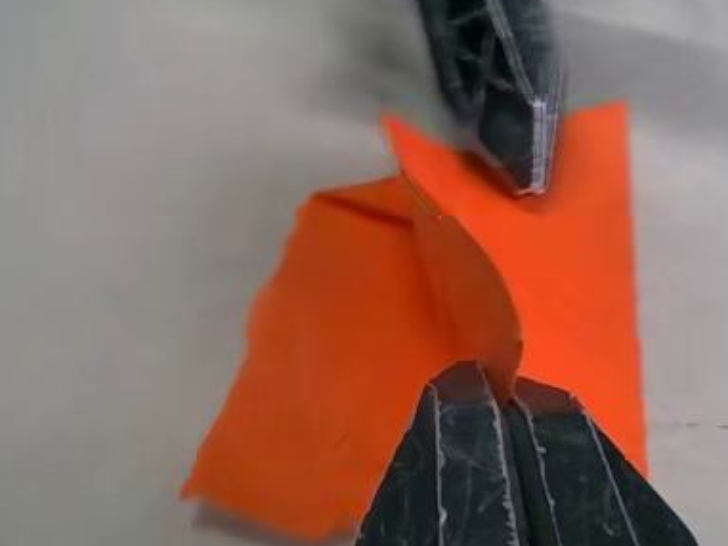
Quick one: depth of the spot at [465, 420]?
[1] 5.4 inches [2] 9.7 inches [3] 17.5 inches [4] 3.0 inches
[4] 3.0 inches
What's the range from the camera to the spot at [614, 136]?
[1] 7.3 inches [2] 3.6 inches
[1] 7.3 inches
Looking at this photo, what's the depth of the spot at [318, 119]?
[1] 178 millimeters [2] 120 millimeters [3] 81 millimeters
[1] 178 millimeters
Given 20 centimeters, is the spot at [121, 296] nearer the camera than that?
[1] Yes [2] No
[1] Yes
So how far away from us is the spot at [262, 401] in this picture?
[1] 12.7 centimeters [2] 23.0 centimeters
[1] 12.7 centimeters
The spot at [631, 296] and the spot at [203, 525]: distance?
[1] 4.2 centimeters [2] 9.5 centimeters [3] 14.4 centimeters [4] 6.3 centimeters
[2] 9.5 centimeters
